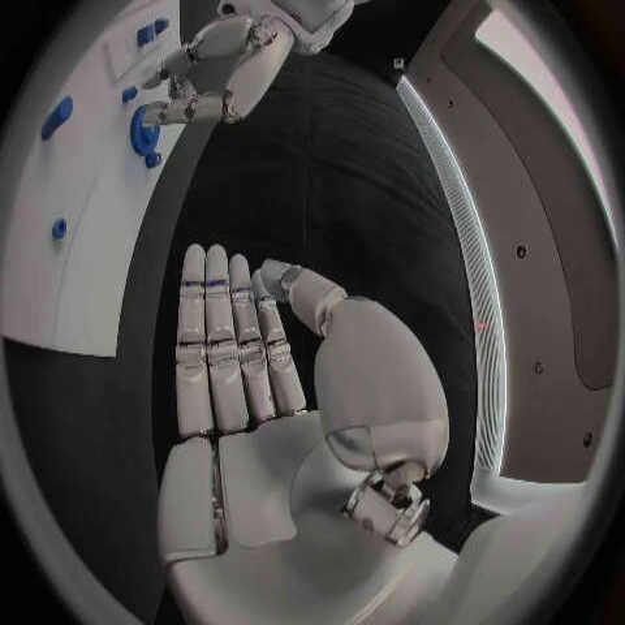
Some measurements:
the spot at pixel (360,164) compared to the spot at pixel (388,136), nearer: The spot at pixel (360,164).
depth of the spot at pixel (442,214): 115cm.
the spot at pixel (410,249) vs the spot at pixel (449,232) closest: The spot at pixel (410,249).
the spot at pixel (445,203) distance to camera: 123cm.
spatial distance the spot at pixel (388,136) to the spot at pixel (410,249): 105cm.
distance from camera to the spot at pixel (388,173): 105cm.
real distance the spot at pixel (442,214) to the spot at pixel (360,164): 83cm.
